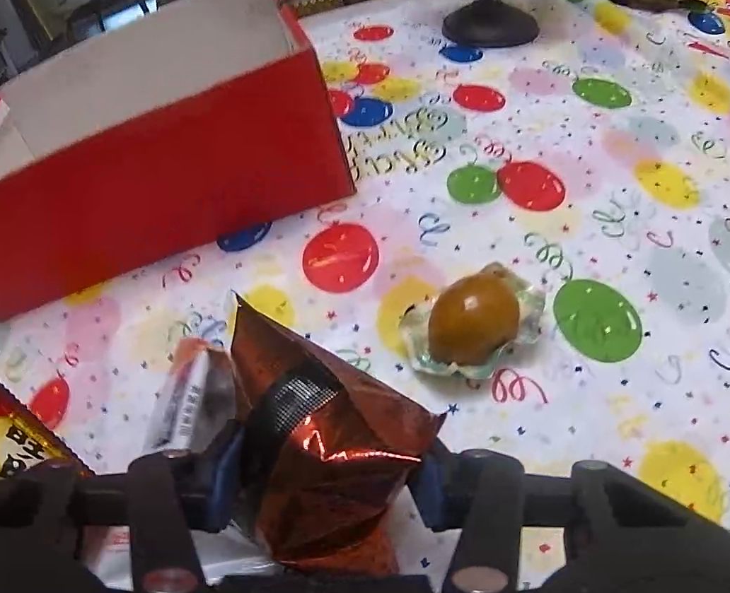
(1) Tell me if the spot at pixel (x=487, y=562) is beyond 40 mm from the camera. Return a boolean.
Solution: true
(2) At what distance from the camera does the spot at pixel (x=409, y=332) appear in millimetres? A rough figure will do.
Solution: 244
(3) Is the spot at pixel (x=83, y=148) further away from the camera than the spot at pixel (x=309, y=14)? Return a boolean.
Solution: false
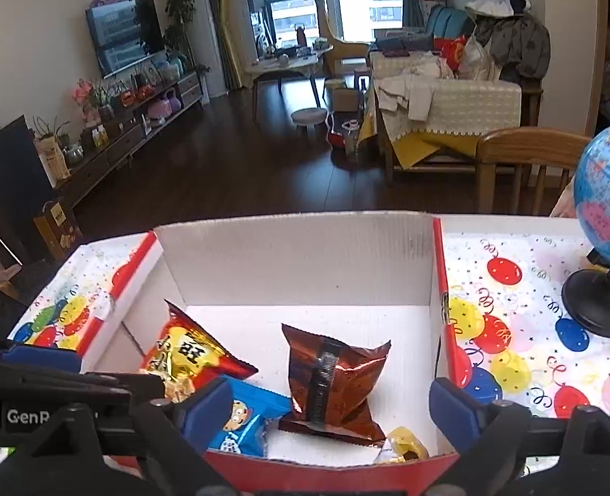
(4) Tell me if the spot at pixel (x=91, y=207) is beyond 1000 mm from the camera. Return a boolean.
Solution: true
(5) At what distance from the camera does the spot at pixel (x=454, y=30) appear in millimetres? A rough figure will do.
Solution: 2437
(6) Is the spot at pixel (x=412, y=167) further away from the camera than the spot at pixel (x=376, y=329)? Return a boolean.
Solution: true
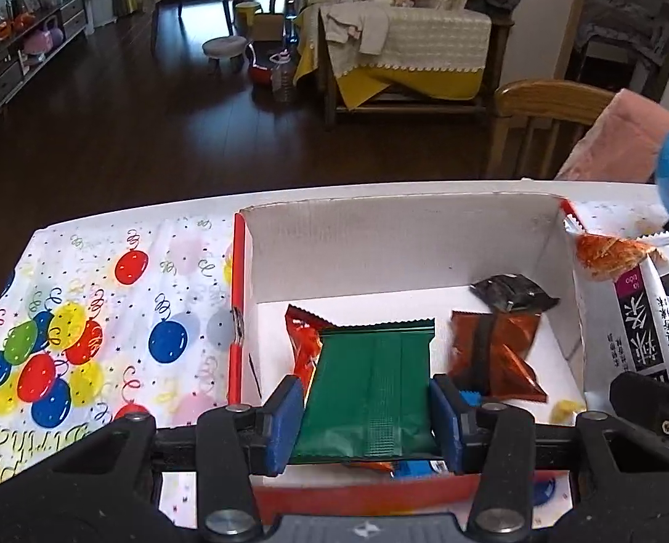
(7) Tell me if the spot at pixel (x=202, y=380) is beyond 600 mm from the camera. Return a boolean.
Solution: false
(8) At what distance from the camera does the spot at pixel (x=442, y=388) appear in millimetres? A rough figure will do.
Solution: 130
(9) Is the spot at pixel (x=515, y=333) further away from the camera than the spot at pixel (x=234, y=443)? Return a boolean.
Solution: true
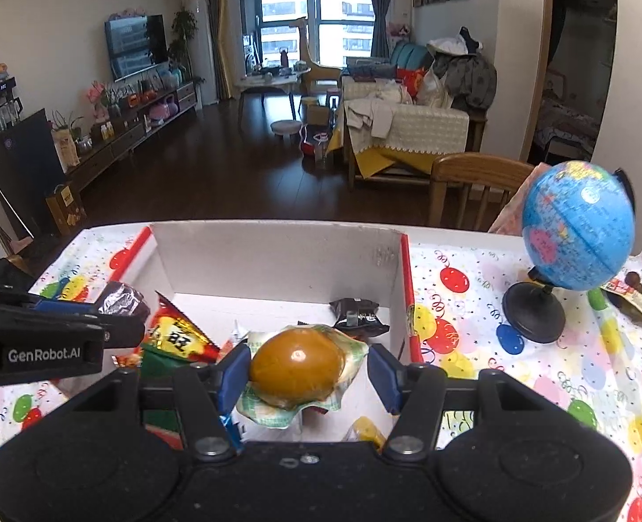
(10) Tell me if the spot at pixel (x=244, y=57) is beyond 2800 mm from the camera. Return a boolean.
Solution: true
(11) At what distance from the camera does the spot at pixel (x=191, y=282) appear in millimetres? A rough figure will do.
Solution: 379
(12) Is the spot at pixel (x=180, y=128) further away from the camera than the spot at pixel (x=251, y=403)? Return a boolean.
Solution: true
